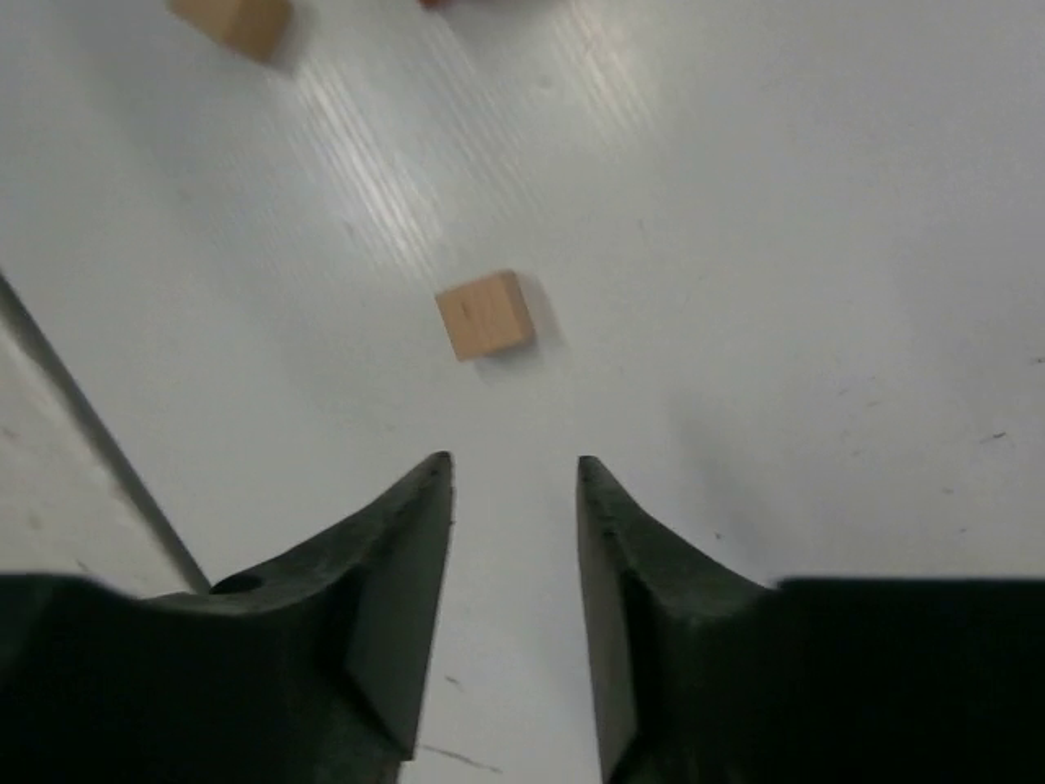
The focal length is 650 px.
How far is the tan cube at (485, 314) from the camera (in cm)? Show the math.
Actual span ≈ 3.0 cm
Opposite edges: (474, 281), (497, 350)
Apparent span = √((497 - 474)² + (350 - 281)²) = 73 px
Distance = focal length · actual span / apparent span = 650 · 3.0 / 73 = 26.7 cm
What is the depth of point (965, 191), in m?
0.253
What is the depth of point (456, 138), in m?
0.277
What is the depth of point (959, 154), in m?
0.251
